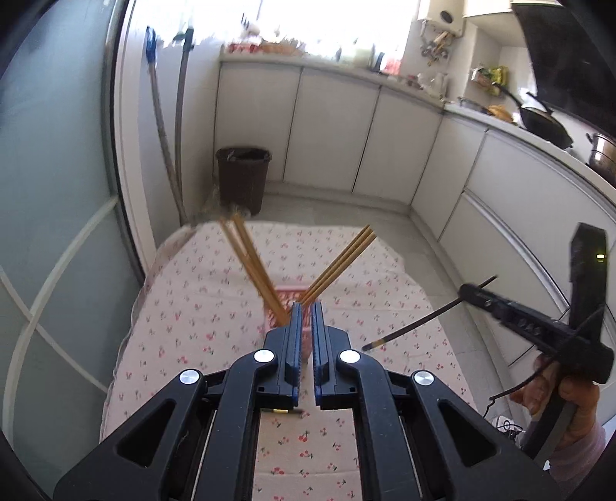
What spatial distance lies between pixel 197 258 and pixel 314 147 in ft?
2.999

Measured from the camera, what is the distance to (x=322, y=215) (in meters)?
1.257

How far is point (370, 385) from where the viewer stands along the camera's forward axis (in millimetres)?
65

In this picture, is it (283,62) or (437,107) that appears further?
(437,107)

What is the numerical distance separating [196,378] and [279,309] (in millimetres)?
241

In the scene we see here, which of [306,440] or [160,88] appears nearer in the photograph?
[306,440]

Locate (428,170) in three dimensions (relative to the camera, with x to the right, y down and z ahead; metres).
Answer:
(0.704, -0.475, 1.200)

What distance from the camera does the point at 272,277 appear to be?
0.478 metres

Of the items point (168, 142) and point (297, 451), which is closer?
point (297, 451)

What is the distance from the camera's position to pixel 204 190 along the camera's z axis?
107.7cm

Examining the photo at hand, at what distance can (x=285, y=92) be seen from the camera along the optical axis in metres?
0.962

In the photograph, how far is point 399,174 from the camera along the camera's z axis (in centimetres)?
126.2

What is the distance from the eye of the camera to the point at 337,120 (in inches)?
42.01

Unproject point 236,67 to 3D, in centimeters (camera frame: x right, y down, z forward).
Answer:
(-34.4, -89.1, 85.6)

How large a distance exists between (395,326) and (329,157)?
3.287 ft

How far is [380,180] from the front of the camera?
1.290 metres

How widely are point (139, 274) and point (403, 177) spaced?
1.355 metres
